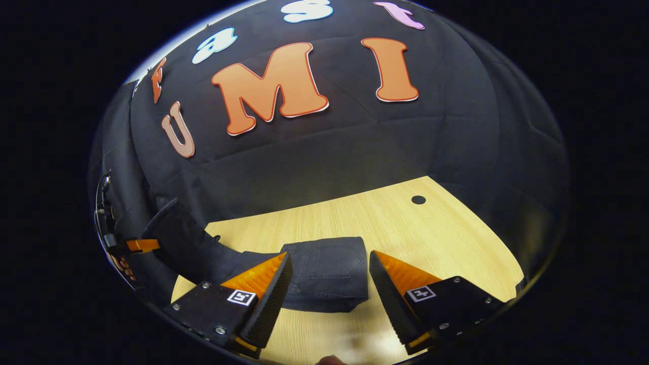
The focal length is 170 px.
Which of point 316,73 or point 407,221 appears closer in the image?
point 316,73

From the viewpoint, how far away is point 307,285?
0.993 ft

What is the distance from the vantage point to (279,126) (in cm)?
46.4

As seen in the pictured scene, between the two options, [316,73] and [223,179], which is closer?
[316,73]

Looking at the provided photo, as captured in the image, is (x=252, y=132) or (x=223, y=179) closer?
(x=252, y=132)

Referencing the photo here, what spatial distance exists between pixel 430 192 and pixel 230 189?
2.650 feet

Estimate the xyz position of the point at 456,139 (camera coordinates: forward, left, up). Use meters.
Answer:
(0.487, -0.546, 0.223)

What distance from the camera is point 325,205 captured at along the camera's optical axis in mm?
624

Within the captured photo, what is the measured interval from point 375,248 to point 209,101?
0.757 meters

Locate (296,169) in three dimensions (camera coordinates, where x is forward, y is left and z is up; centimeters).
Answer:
(56.2, 10.1, 6.8)

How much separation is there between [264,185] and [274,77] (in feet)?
1.455

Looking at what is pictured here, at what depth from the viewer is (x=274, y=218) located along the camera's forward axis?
63.0 centimetres

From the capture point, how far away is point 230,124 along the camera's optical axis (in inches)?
17.57

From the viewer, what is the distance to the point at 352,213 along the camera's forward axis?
0.544 meters

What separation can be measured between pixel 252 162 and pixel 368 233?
0.475 m

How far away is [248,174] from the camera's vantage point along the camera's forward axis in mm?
567

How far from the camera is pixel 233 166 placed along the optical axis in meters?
0.544
